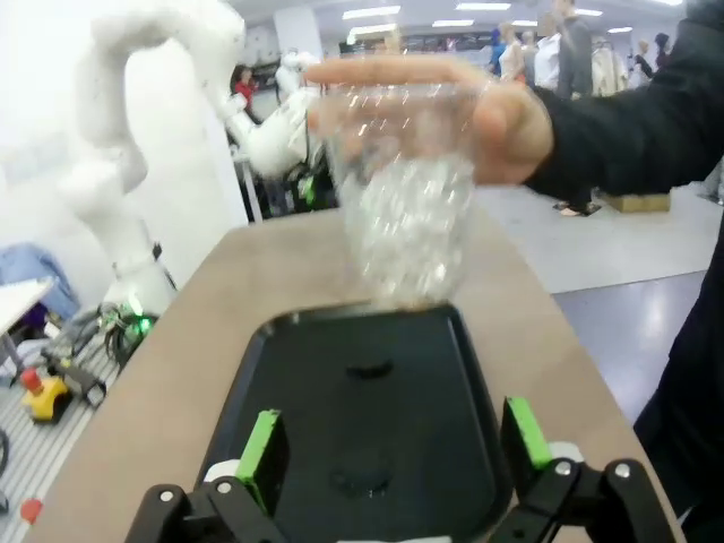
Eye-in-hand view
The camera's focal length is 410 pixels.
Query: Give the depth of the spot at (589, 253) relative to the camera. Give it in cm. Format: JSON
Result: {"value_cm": 229.4}
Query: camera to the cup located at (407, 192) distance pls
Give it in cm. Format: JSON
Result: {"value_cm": 16.5}
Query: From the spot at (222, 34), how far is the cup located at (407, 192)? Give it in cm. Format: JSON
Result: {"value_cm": 59.4}
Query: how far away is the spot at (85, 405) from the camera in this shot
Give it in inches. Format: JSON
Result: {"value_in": 23.4}
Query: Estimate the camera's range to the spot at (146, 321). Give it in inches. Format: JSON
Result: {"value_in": 29.6}
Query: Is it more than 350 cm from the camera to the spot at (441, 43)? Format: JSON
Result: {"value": true}
